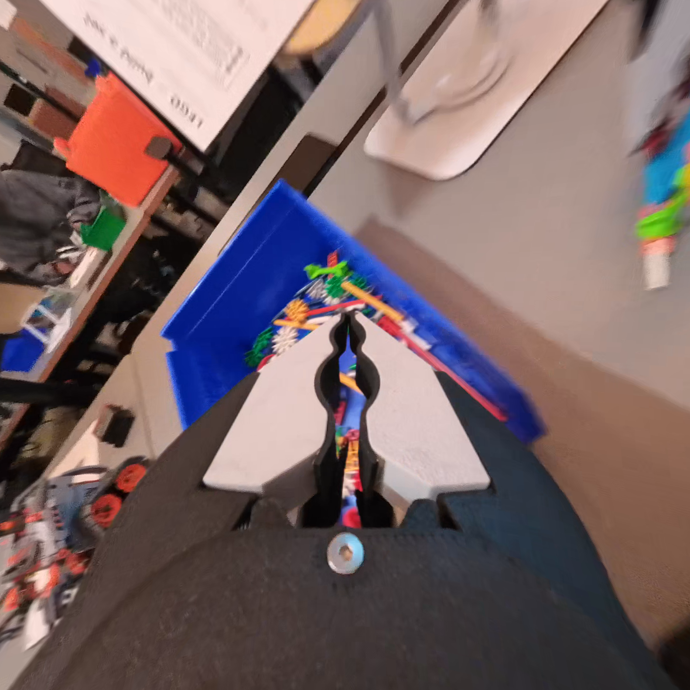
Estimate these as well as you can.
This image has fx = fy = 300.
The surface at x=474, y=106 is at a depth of 31cm.
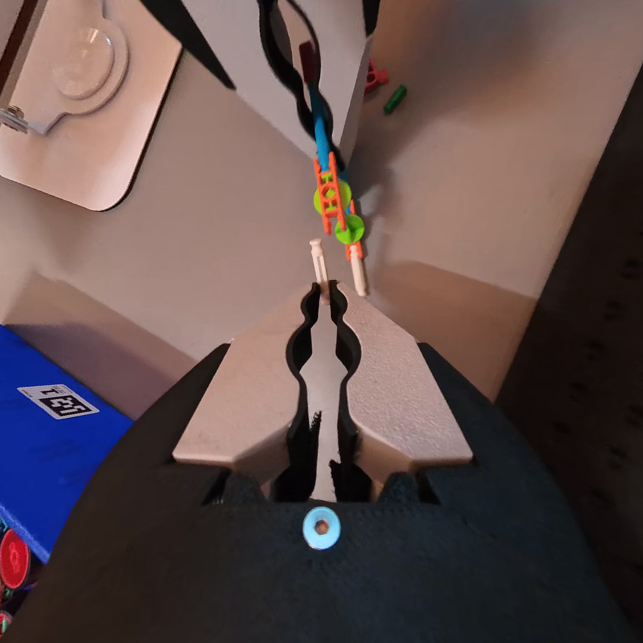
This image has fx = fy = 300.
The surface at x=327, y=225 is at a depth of 14cm.
